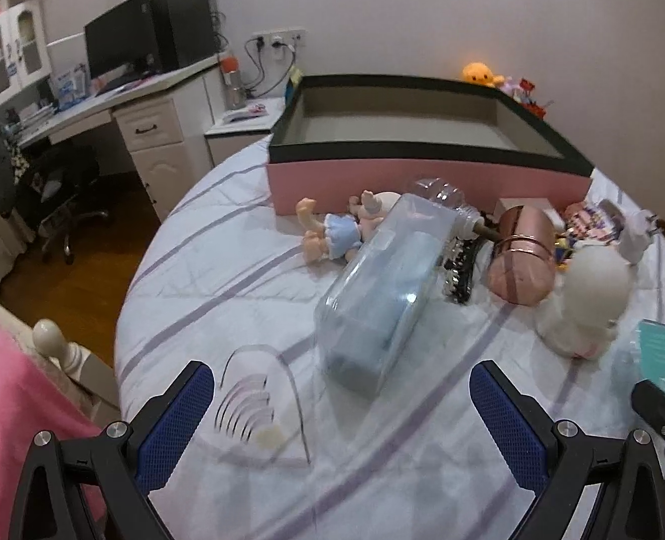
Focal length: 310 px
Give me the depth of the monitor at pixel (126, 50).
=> 97.9 cm.
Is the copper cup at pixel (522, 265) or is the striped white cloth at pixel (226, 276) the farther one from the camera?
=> The striped white cloth.
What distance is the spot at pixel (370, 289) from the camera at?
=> 11.7 cm.
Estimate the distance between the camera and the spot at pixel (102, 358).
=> 90.3 cm.
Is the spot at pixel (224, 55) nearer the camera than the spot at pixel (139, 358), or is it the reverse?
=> The spot at pixel (139, 358).
